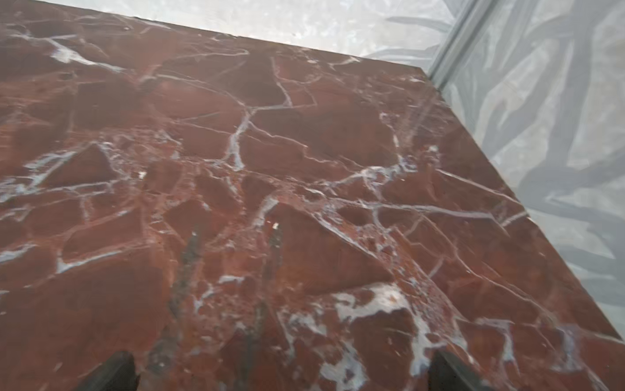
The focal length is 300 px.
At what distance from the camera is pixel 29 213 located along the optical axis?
163 millimetres

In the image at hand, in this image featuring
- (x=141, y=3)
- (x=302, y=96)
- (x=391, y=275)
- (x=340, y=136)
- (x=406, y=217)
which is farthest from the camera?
(x=141, y=3)

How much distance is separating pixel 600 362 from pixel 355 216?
0.595 feet

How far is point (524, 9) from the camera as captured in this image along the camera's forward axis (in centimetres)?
38.8

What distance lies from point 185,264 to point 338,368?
0.339 feet

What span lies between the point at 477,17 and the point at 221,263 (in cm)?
44.8

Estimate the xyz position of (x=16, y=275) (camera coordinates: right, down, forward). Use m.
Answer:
(-0.157, 0.039, 0.142)

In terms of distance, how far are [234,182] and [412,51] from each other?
375mm

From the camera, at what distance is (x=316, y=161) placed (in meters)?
0.268

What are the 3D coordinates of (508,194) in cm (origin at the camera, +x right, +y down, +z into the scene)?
(19.0, -0.1, 31.9)

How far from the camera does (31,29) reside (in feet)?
0.887

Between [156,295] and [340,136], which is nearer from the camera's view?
[156,295]

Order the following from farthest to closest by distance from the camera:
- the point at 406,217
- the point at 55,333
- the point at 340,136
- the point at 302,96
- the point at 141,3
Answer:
the point at 141,3
the point at 302,96
the point at 340,136
the point at 406,217
the point at 55,333

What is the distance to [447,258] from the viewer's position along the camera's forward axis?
9.48 inches

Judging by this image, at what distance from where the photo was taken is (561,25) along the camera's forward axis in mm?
350

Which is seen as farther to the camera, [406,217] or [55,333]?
[406,217]

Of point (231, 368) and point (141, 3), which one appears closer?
point (231, 368)

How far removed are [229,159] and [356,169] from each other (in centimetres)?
11.4

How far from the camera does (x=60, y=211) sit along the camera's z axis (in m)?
0.169

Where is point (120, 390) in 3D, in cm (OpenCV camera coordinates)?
(-5.5, 5.2, 8.0)

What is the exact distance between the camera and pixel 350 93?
360 millimetres

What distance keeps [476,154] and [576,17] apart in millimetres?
157

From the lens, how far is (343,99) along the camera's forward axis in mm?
346
